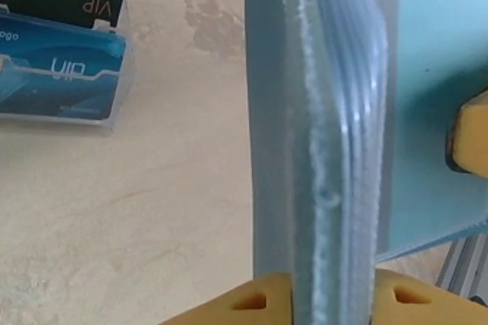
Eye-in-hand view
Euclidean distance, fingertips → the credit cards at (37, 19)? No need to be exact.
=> 30 centimetres
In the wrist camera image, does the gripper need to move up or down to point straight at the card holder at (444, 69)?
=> up
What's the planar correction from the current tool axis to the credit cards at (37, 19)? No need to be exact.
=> 17 centimetres to the left, then 3 centimetres down
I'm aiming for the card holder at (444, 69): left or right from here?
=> right
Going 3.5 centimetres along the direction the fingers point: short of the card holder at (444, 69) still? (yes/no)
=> yes
